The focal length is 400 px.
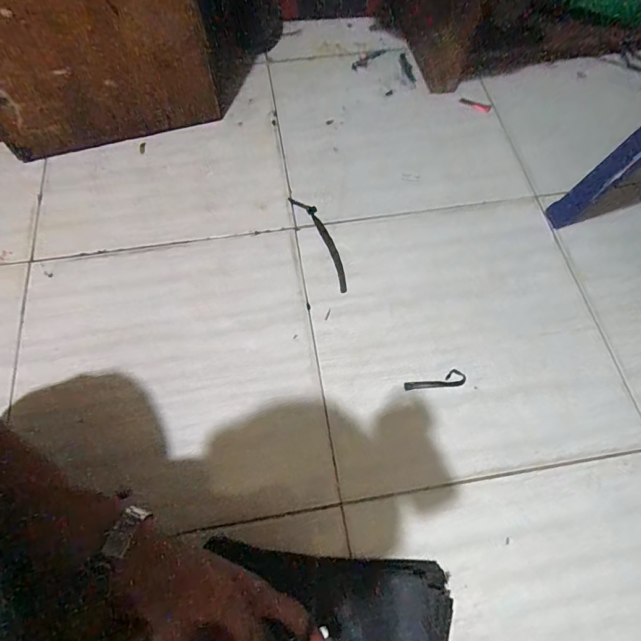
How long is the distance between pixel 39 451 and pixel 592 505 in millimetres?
608

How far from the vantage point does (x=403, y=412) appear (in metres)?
0.511

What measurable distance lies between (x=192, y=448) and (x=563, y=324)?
1.749 feet

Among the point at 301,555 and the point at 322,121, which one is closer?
the point at 301,555

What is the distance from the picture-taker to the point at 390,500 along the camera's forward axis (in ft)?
1.547

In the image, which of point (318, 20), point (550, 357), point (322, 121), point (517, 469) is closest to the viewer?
point (517, 469)

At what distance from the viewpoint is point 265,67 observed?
2.459ft

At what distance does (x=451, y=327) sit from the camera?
1.850 ft

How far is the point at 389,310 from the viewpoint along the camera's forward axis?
1.869 feet

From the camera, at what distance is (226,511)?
469 millimetres

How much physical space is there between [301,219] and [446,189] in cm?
28.4

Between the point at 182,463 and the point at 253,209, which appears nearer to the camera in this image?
the point at 182,463

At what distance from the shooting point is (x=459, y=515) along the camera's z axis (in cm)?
46.8

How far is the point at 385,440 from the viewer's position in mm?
498

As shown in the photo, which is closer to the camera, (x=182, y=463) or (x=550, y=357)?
(x=182, y=463)

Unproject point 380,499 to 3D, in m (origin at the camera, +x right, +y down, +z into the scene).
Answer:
(0.071, 0.211, 0.473)

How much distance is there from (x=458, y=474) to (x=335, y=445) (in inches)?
6.01

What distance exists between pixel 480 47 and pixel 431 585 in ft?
2.801

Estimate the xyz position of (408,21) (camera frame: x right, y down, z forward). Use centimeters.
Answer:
(16.5, -56.4, 75.5)

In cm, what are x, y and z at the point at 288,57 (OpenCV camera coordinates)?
(-6.1, -50.2, 76.5)

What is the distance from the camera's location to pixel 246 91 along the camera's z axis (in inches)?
28.97

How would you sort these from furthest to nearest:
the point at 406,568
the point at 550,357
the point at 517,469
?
the point at 550,357 → the point at 517,469 → the point at 406,568

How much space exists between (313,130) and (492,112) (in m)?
0.322
